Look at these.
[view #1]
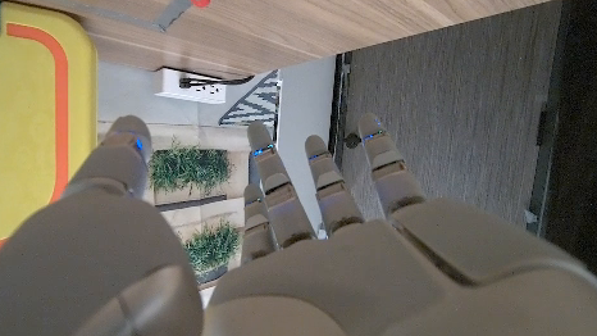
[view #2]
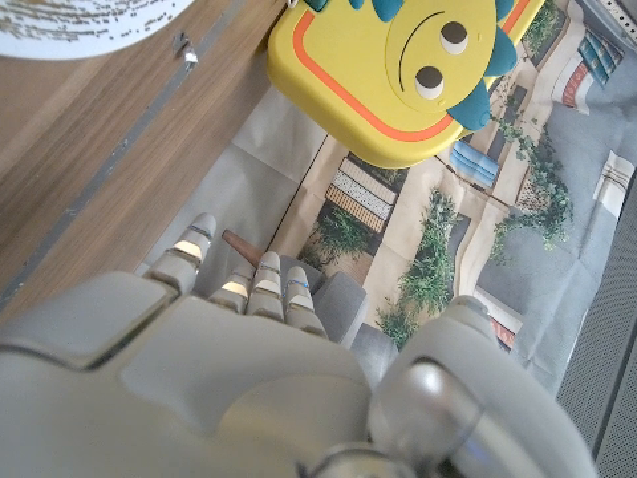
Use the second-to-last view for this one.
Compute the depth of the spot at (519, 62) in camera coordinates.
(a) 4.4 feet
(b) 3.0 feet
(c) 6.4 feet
a
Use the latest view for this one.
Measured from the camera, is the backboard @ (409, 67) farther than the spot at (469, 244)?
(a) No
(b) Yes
a
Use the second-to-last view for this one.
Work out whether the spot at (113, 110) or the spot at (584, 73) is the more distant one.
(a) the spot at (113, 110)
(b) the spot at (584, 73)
b
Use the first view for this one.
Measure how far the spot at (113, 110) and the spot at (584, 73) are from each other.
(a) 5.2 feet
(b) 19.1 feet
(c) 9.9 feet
a
